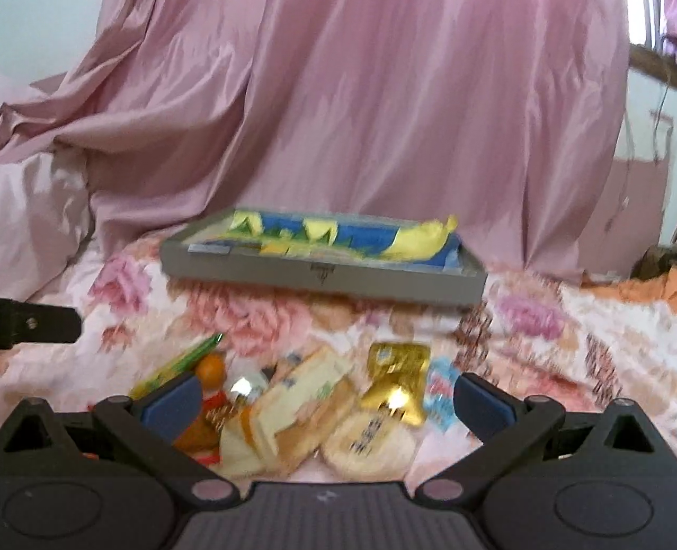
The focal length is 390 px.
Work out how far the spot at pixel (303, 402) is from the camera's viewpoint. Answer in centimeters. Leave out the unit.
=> 25.9
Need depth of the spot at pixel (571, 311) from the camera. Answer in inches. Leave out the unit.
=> 19.9
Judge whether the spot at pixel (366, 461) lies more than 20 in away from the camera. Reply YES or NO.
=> NO
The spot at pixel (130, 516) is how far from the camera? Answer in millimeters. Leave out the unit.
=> 43
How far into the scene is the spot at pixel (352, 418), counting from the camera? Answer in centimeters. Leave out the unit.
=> 30.1
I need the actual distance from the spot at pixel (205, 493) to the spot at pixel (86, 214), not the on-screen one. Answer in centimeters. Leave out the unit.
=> 58.2
